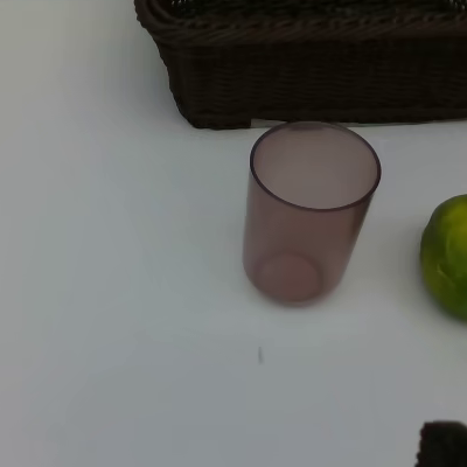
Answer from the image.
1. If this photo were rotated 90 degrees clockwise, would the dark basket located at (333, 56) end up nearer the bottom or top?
Bottom
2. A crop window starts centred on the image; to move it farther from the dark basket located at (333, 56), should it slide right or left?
Left
